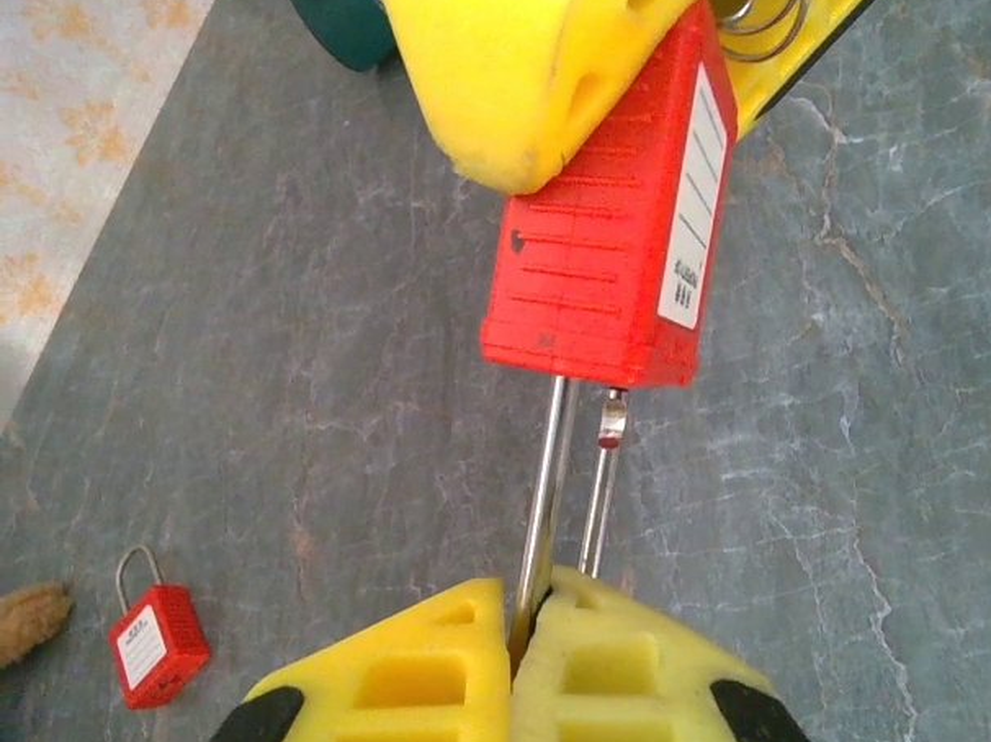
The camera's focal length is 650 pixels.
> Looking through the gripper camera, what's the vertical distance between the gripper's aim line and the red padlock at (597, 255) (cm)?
5.2 up
